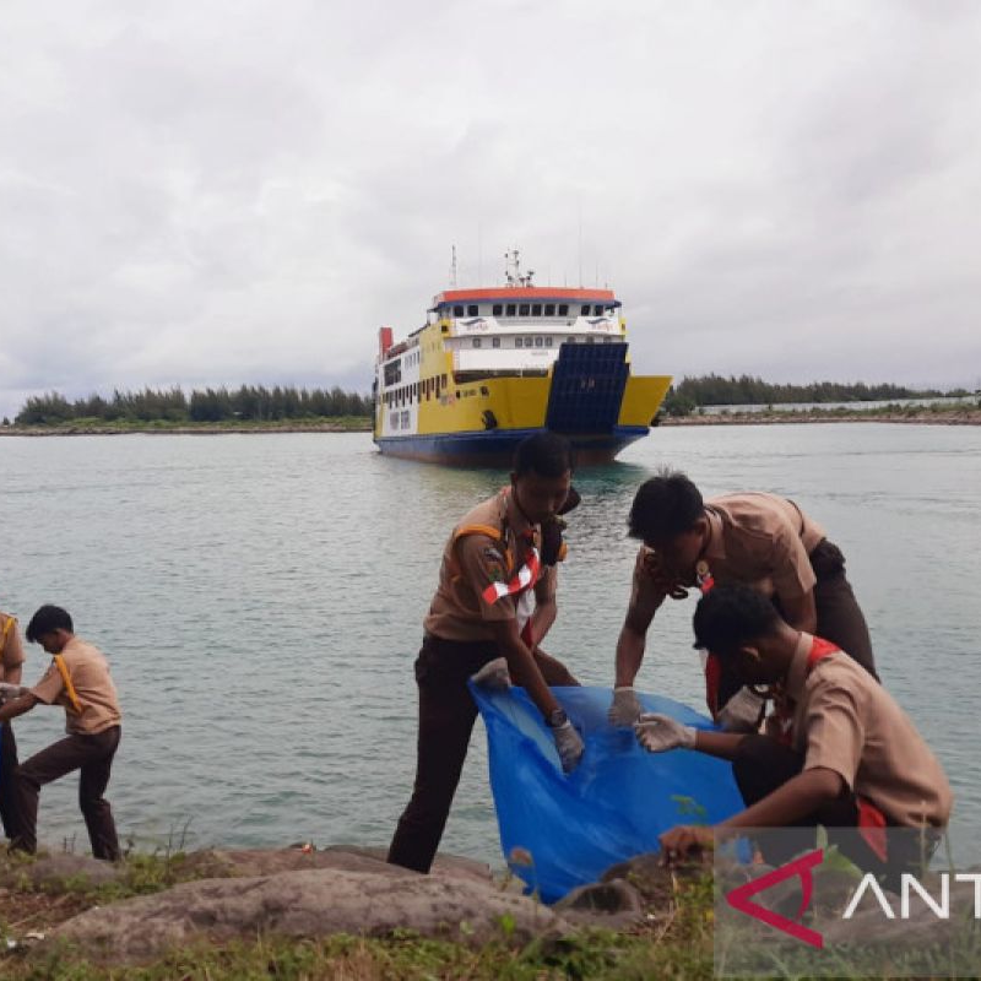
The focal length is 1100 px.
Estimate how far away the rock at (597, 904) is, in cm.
315.6
